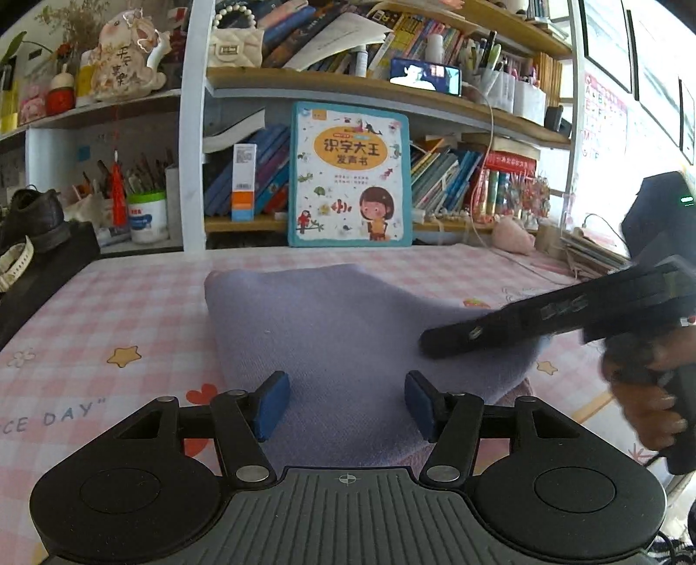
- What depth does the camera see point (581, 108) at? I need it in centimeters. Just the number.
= 61.8
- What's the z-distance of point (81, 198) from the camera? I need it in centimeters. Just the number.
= 54.9
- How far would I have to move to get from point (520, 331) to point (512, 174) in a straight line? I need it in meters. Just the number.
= 0.795
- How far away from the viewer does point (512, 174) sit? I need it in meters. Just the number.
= 0.757
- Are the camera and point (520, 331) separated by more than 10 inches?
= No
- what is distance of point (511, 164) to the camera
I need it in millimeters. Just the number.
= 745
